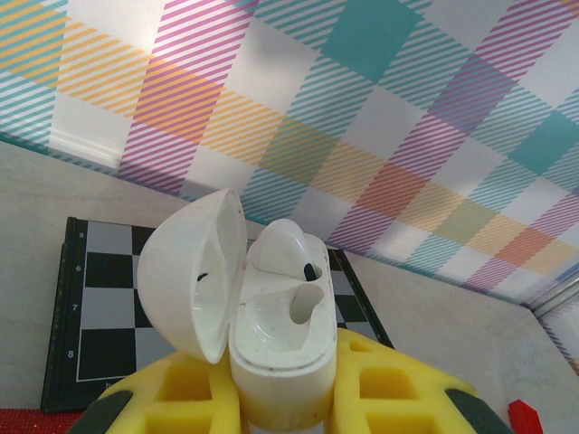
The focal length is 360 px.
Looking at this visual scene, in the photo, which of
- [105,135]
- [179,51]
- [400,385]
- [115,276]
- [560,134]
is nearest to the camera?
[400,385]

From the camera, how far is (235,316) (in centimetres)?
6.7

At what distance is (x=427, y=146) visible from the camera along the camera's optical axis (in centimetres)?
52.7

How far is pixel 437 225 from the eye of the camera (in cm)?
63.8

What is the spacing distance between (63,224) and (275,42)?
31.4 centimetres

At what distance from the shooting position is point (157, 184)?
0.514 m

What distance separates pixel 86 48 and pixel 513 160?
61.9 cm

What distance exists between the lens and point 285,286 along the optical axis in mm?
74

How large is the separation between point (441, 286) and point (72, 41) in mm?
699

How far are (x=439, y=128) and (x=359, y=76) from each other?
0.150 metres

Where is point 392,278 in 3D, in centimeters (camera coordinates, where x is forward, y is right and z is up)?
(62.4, 19.0, -10.5)

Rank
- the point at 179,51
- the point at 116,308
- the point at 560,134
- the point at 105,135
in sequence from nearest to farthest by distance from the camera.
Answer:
the point at 116,308 → the point at 179,51 → the point at 105,135 → the point at 560,134

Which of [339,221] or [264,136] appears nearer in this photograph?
[264,136]

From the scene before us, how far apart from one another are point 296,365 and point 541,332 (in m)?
0.917

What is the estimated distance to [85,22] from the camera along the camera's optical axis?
379mm

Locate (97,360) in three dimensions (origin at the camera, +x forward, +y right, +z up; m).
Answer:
(0.265, -0.141, -0.107)

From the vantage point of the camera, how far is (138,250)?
35.6 centimetres

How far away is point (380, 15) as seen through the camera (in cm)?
40.6

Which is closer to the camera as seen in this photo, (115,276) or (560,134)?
(115,276)

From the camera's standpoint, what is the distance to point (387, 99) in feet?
1.550

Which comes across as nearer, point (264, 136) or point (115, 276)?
point (115, 276)

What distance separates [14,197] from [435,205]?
594 millimetres

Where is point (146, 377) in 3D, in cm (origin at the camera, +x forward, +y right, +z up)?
(6.5, -2.6, -3.0)
